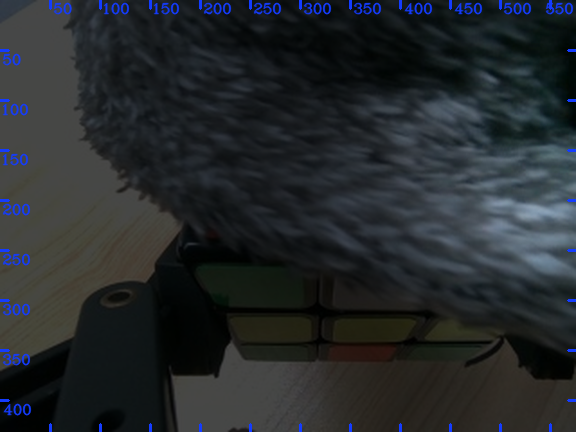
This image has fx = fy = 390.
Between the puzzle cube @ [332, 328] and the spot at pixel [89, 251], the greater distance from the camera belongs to the spot at pixel [89, 251].
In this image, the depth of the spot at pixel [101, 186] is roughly 229 millimeters.
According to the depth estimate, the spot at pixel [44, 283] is 202 millimeters from the camera.
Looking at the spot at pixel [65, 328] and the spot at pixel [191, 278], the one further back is the spot at pixel [65, 328].
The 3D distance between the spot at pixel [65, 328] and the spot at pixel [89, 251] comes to 39 millimeters.
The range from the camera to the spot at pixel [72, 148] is 251 millimeters.
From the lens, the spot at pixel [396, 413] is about 137 millimeters away.
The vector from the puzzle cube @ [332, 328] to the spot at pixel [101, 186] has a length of 189 millimeters.
